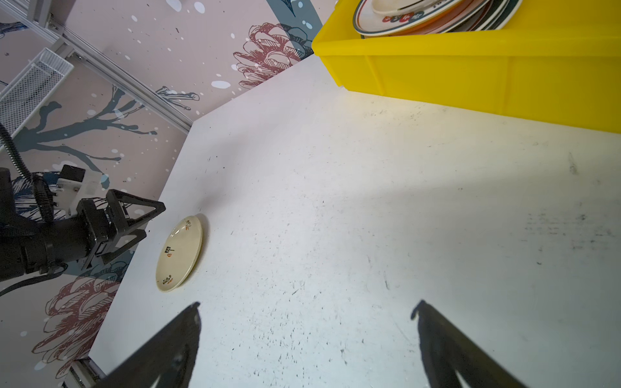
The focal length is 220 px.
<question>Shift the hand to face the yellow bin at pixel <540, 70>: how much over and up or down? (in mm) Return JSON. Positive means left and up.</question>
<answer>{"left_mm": -184, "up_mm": 91}</answer>
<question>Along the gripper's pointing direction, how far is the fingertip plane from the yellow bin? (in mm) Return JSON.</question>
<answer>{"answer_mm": 135}</answer>
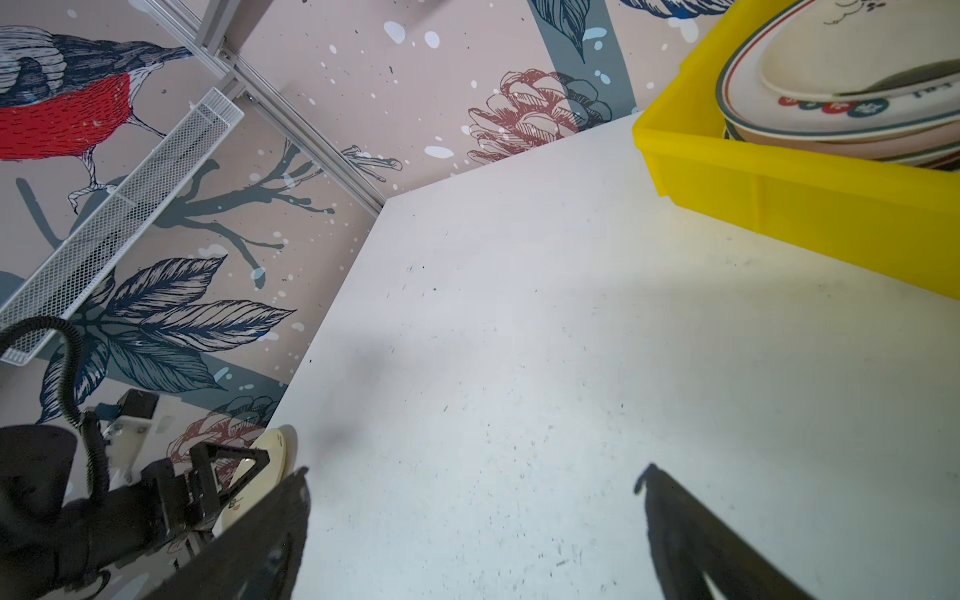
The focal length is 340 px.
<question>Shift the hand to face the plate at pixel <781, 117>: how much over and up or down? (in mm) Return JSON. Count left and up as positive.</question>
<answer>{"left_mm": -220, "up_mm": 87}</answer>
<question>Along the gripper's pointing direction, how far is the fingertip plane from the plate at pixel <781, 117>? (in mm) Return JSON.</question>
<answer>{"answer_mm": 212}</answer>
